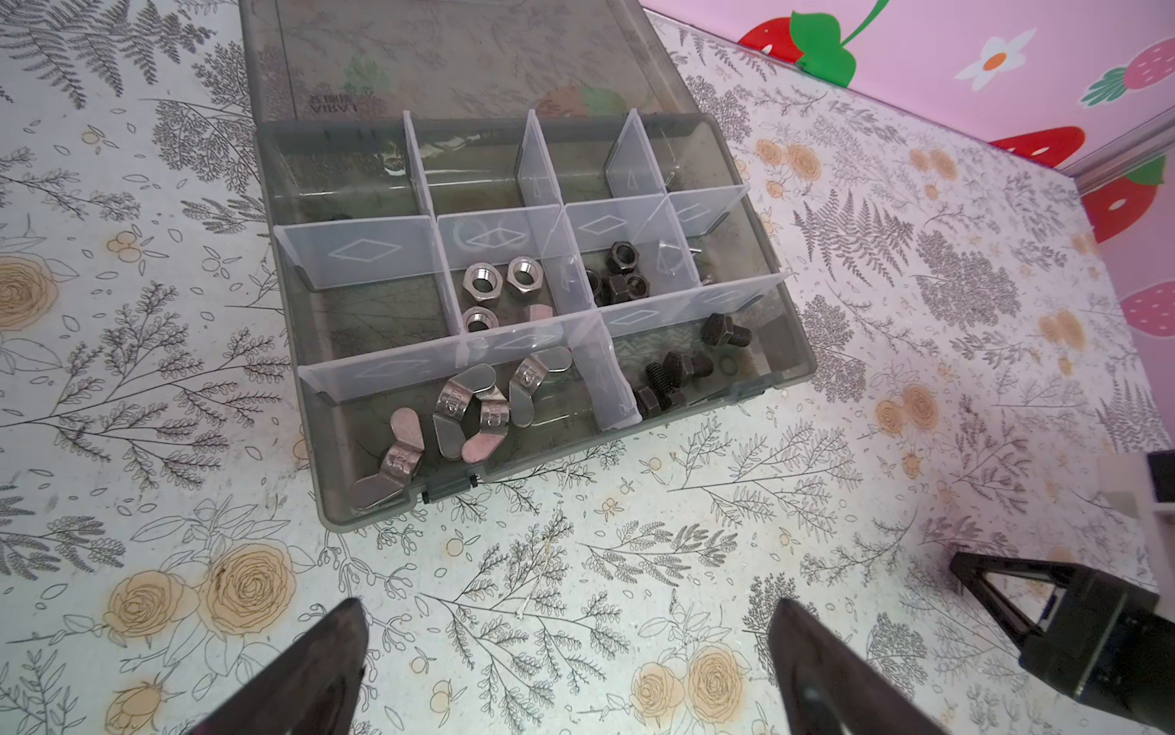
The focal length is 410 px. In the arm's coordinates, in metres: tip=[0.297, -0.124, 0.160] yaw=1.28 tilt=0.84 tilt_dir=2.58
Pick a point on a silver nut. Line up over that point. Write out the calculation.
Silver nut: pixel (483, 279)
Where the gripper would land: (497, 565)
Error right in the image ≈ -0.019 m
Error up in the image ≈ 0.162 m
Image right, in the arm's axes = (cos(yaw), sin(yaw)) = (cos(1.28), sin(1.28)) = (0.287, 0.958)
Image up, in the arm's axes = (-sin(yaw), cos(yaw)) = (-0.958, 0.287)
Move = error right × image right + error up × image up = -0.019 × (0.287, 0.958) + 0.162 × (-0.958, 0.287) = (-0.161, 0.028) m
Target = tip + move = (0.297, -0.124) + (-0.161, 0.028) = (0.136, -0.096) m
Length of the move = √((-0.161)² + 0.028²) = 0.163 m
Lined up already (within 0.02 m)? 0.163 ≥ 0.02, so no
